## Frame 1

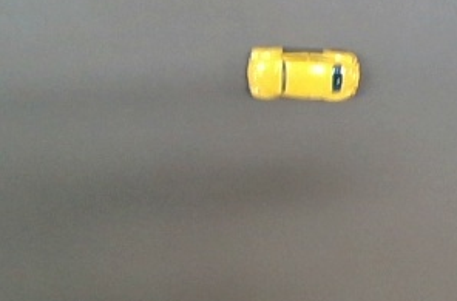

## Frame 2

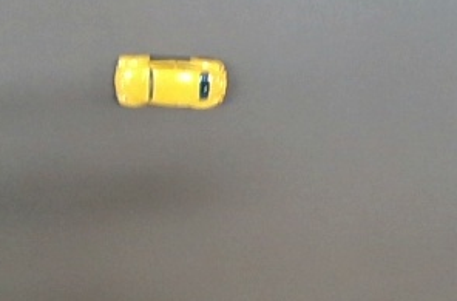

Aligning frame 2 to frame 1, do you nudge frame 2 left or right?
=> Right
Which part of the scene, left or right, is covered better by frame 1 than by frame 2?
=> Left
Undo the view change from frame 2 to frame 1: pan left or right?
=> Right
